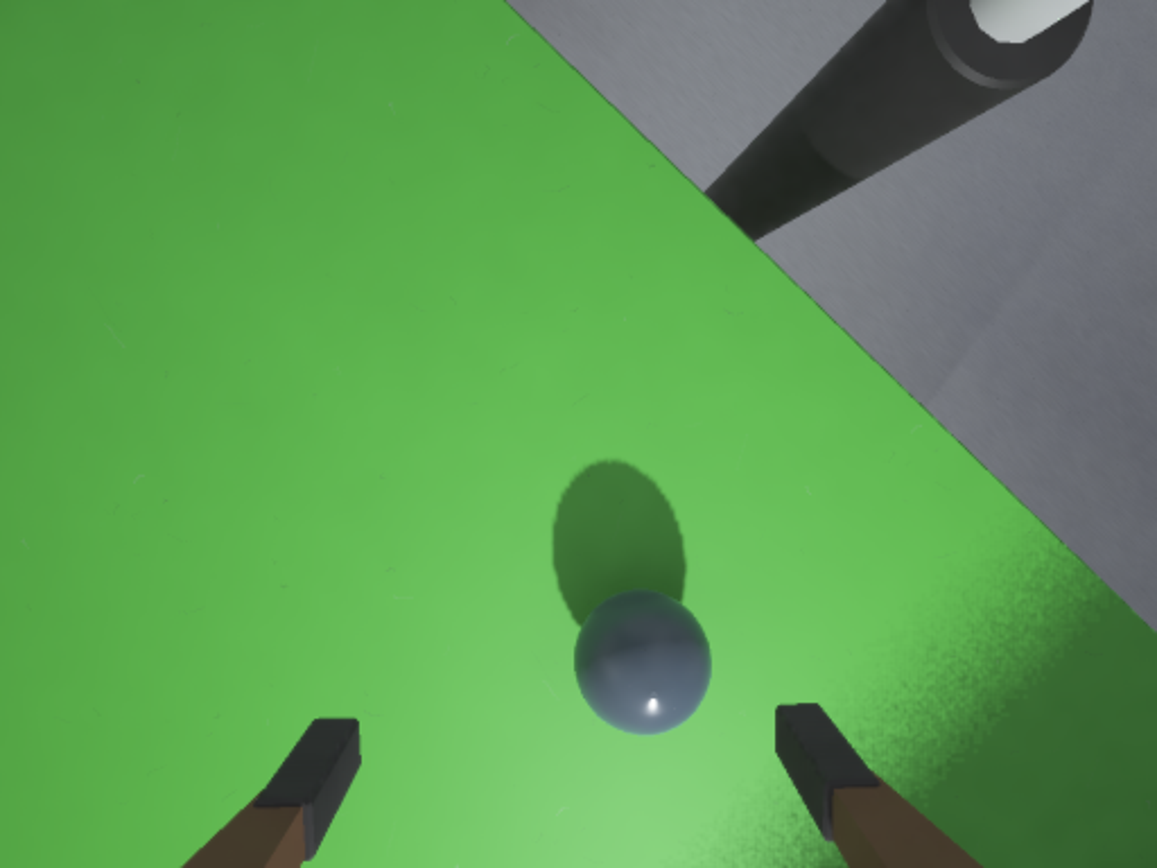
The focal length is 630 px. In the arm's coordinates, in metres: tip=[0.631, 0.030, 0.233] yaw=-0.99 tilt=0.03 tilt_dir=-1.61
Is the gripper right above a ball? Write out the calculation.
Ball: at (642, 663)
Going straight down, the gripper lands at: (551, 474)
Error right in the image: about 0.041 m
Error up in the image: about -0.080 m
Image right, in the arm's axes = (cos(yaw), sin(yaw)) = (cos(-0.99), sin(-0.99)) = (0.549, -0.836)
Image up, in the arm's axes = (-sin(yaw), cos(yaw)) = (0.836, 0.549)
Move = error right * image right + error up * image up = 0.041 * (0.549, -0.836) + (-0.080) * (0.836, 0.549) = (-0.044, -0.078) m
Goal = tip + move = (0.631, 0.030) + (-0.044, -0.078) = (0.587, -0.048) m
Distance to move = sqrt((-0.044)^2 + (-0.078)^2) = 0.090 m
Lined up (within 0.02 m)? 0.090 >= 0.02, so no
